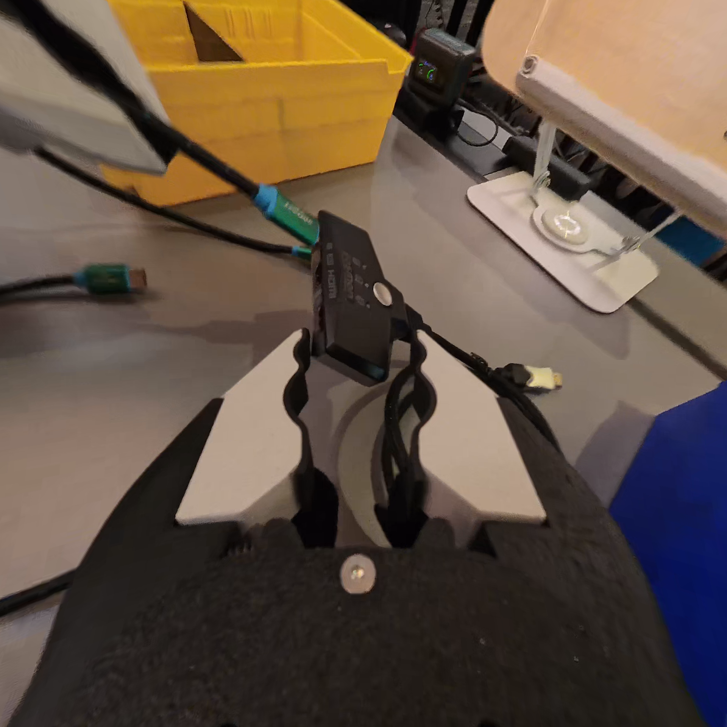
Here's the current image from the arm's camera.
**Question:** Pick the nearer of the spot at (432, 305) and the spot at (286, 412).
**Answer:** The spot at (286, 412)

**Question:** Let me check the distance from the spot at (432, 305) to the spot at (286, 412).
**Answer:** ~22.9 centimeters

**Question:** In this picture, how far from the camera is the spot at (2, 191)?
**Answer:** ~25.3 centimeters

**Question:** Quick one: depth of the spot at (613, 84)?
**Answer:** ~24.3 centimeters

